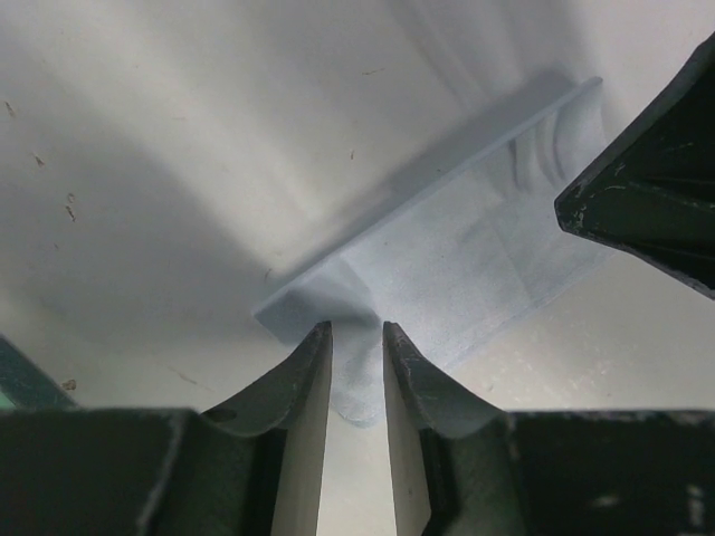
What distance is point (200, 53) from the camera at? Around 12.8 cm.
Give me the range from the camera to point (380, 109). Approximately 14.2 cm.
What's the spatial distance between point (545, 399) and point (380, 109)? 13.4 cm or so.
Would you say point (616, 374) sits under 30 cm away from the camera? Yes
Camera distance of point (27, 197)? Looks like 12.7 cm.
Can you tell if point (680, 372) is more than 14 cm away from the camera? Yes
